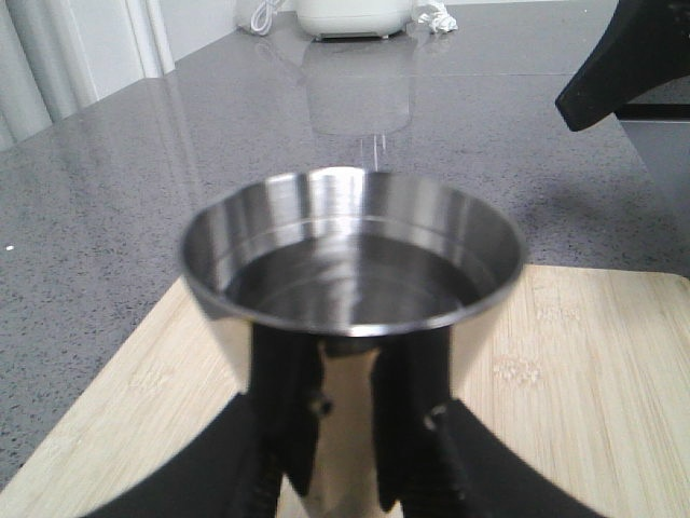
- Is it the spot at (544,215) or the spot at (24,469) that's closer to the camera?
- the spot at (24,469)
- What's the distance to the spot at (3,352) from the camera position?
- about 29 cm
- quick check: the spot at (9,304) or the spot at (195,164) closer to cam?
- the spot at (9,304)
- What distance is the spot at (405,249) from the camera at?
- about 11 cm
